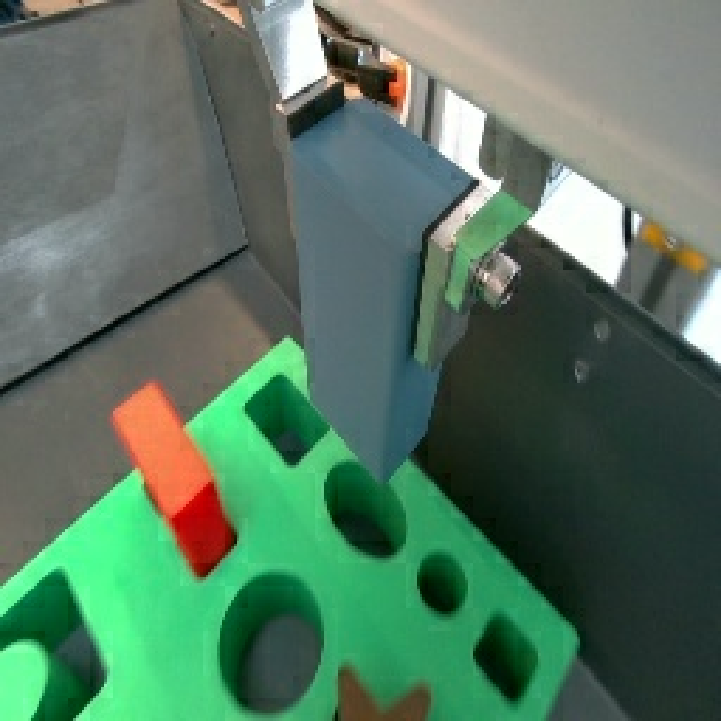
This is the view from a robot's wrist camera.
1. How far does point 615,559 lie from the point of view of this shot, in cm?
~23.4 cm
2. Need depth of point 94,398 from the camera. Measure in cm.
~35.9 cm
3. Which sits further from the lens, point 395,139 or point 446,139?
Point 446,139
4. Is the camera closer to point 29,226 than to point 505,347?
No
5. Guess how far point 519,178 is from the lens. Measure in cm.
~9.8 cm
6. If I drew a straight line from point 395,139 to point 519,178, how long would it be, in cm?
~4.2 cm
